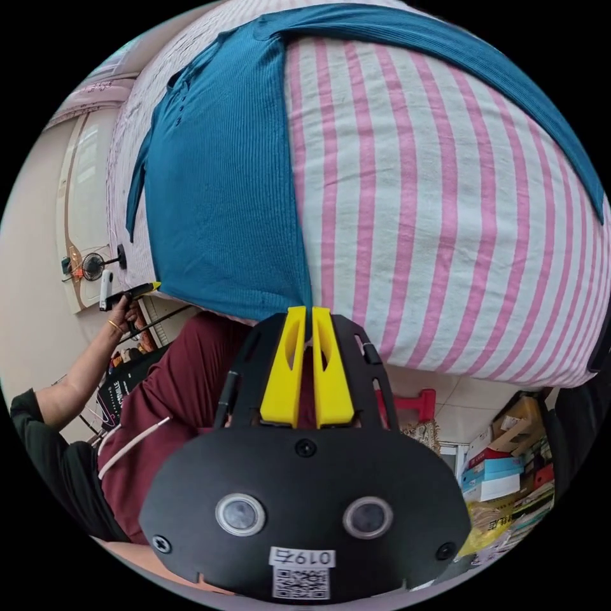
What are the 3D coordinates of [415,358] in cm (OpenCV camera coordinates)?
(12.5, 5.7, 18.0)

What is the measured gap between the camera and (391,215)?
13.8cm

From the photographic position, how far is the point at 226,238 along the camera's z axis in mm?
238

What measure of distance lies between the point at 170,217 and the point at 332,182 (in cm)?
38.6

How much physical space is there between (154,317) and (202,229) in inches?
57.87

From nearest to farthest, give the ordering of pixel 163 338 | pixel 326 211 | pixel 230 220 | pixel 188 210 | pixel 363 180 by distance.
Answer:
pixel 363 180
pixel 326 211
pixel 230 220
pixel 188 210
pixel 163 338

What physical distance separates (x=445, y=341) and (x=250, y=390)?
18.8cm

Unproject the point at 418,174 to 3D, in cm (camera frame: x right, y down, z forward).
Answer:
(9.6, -11.8, 11.1)

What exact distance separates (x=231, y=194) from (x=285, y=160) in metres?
0.098

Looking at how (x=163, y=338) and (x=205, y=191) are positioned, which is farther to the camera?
(x=163, y=338)

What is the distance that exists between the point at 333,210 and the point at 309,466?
19.1cm

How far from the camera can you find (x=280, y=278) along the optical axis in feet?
0.707

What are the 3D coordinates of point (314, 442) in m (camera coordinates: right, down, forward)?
(0.002, 0.041, 0.046)

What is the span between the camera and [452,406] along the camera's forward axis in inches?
30.37

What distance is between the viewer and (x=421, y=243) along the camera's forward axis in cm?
13.4

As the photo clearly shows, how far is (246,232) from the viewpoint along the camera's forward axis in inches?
8.55

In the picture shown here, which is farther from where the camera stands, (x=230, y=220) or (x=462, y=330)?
(x=230, y=220)

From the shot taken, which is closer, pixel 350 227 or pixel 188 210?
pixel 350 227

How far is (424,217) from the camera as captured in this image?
124mm

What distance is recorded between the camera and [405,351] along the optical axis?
181 mm

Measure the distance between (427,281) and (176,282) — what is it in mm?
498

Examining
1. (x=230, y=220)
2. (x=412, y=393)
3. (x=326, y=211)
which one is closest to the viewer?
(x=326, y=211)

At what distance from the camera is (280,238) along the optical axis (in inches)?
7.71
